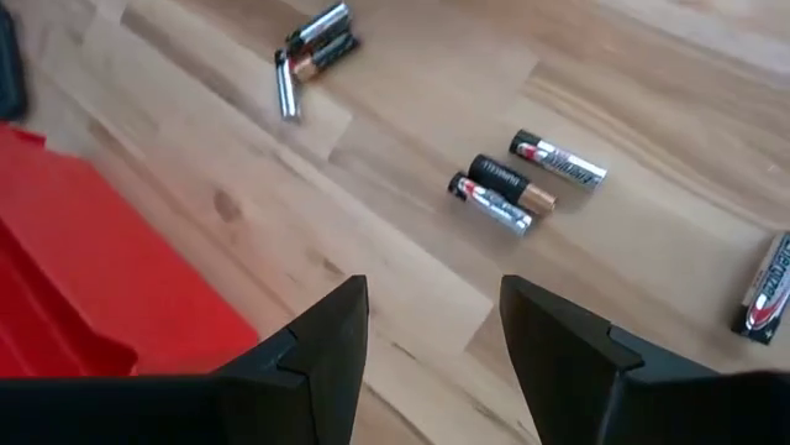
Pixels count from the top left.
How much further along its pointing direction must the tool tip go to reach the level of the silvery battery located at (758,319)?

Ignoring sideways offset, the silvery battery located at (758,319) is ahead of the fingertips along the tool axis by 0.049 m.

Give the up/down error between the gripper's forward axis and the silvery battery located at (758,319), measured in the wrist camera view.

In the gripper's frame, the silvery battery located at (758,319) sits relative to its pointing line, up or down, at 0.043 m down.

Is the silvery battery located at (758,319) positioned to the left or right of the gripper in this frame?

Aligning the TCP with the silvery battery located at (758,319) requires a shift to the right.

